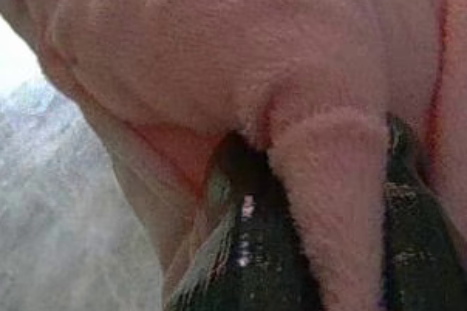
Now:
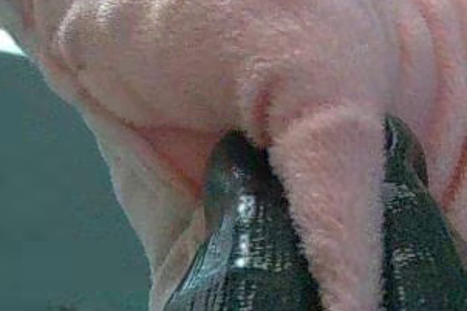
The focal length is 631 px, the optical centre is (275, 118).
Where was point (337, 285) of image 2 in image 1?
moved
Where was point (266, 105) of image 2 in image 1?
moved
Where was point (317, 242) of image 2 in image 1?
moved
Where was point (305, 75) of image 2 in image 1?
moved
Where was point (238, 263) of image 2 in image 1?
on the gripper
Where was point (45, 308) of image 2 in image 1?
hidden
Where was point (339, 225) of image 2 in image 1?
moved
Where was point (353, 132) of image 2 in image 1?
moved
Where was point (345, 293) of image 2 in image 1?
moved
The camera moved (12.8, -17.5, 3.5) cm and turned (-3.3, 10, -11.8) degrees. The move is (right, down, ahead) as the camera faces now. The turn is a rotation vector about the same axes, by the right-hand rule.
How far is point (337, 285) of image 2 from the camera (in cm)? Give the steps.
Same point in image 1: it moved, so can't triangulate
Estimated depth ≈ 6.2 cm
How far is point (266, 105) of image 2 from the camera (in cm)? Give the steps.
Same point in image 1: it moved, so can't triangulate
Estimated depth ≈ 7.9 cm
